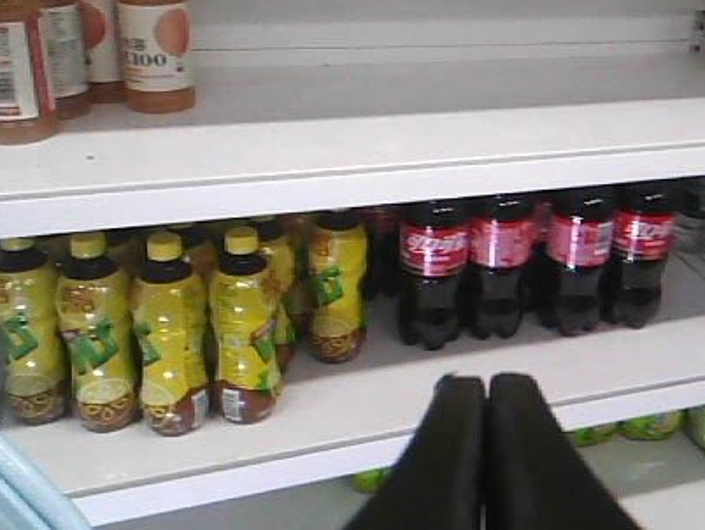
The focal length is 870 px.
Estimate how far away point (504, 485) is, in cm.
9.1
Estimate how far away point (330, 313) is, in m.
0.954
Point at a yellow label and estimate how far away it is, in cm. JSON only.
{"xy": [242, 302], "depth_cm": 82.3}
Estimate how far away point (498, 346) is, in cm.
104.2
